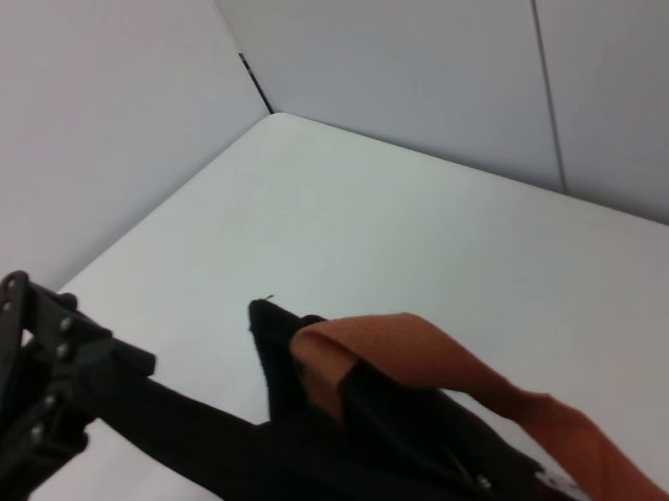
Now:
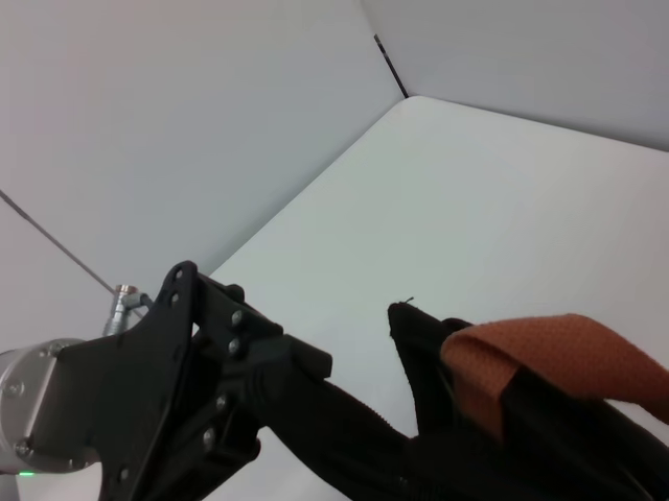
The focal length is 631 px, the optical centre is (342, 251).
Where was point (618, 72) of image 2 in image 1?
[460, 103]
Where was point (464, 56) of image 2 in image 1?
[326, 78]
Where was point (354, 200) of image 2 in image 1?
[219, 214]
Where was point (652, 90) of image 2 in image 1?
[489, 121]
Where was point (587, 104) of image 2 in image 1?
[435, 131]
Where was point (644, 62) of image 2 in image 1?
[482, 95]
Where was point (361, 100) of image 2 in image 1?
[227, 114]
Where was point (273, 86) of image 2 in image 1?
[134, 94]
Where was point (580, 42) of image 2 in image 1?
[428, 73]
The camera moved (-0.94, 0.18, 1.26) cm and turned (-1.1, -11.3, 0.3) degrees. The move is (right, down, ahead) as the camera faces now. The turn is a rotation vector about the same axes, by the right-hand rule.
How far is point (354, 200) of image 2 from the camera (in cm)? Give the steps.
Same point in image 1: (219, 214)
Lens distortion: small
Corrected for the turn = (219, 214) rotated by (1.1, 11.3, -0.3) degrees = (345, 203)
Shift in x = 345 - 354 = -9 px, too small to triangulate
Estimated depth: about 66.1 cm
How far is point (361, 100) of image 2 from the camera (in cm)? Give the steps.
Same point in image 1: (227, 114)
Lens distortion: small
Corrected for the turn = (227, 114) rotated by (1.1, 11.3, -0.3) degrees = (352, 104)
Shift in x = 352 - 361 = -9 px, too small to triangulate
Estimated depth: about 77.7 cm
